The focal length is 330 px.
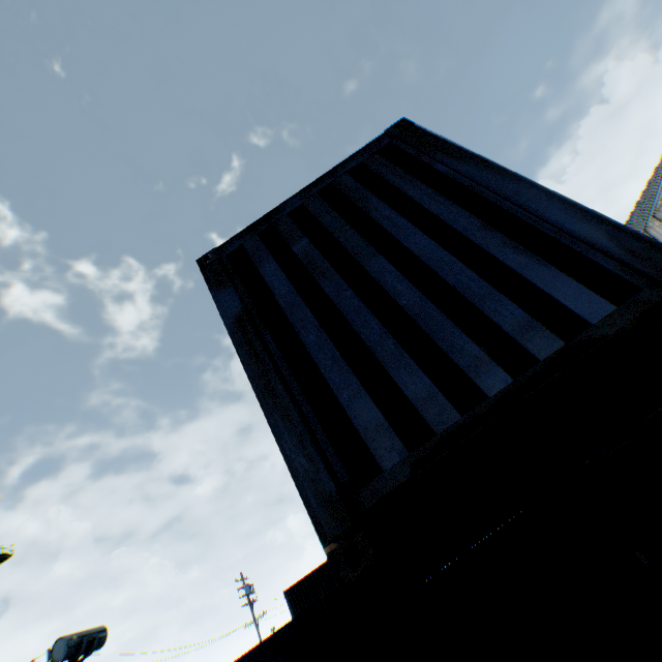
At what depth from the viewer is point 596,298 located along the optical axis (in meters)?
1.94

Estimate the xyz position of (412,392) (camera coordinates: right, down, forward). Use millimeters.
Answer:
(497, 377, 2025)

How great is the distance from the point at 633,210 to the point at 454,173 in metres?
47.0

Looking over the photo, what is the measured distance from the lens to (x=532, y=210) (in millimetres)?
2363

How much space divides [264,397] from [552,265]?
2.10 m

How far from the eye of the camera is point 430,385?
201 centimetres

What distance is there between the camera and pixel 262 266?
303 cm

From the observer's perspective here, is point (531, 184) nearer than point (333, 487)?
No

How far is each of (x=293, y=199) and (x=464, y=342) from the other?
2.29 m

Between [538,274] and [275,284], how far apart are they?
1952 mm

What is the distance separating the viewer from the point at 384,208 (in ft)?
9.46

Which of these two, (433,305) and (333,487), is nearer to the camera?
(333,487)

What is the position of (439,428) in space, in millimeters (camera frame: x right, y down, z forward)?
(613, 554, 1877)

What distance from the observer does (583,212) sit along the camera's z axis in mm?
2223

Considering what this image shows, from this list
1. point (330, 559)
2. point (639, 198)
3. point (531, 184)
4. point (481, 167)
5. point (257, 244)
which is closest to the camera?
point (330, 559)

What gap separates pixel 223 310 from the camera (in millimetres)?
2883

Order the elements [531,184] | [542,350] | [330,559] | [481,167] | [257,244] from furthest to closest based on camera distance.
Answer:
1. [257,244]
2. [481,167]
3. [531,184]
4. [542,350]
5. [330,559]

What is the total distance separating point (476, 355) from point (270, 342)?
4.80 ft

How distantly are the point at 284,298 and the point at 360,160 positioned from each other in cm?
170

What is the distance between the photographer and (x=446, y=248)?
2.47 metres

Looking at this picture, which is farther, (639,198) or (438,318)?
(639,198)

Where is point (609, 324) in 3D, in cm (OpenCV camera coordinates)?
(156, -4, 185)

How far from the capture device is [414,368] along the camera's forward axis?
209 cm
